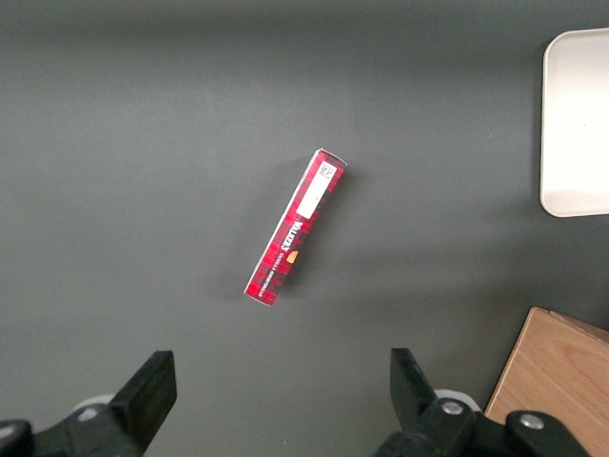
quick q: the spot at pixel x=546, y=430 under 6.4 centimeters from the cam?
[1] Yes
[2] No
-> 2
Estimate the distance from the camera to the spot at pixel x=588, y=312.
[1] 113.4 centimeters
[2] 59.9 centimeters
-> 2
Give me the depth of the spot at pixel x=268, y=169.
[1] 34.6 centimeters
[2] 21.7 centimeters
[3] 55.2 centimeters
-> 3
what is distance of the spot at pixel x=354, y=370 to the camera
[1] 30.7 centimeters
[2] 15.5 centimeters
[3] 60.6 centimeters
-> 3
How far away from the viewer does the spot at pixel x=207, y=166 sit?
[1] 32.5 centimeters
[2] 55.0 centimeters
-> 2
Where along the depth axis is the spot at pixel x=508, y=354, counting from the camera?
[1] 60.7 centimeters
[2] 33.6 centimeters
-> 1
